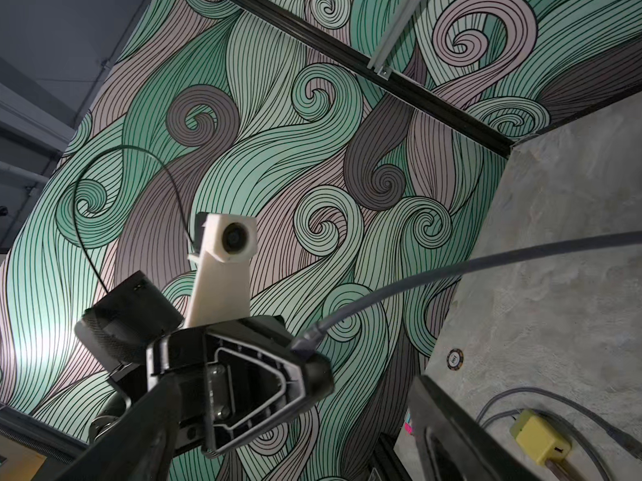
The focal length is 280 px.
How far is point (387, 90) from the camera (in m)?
0.667
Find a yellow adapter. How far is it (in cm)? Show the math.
Location: (543, 444)
Opposite edges: (525, 453), (550, 426)
Span in the image = sqrt((550 - 525)**2 + (453 - 426)**2) = 37 px
True span ~ 4.3 cm
Distance from the camera = focal length * true span / span in the image = 280 * 4.3 / 37 = 32.5 cm
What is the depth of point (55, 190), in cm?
61.4
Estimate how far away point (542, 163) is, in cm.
55.1
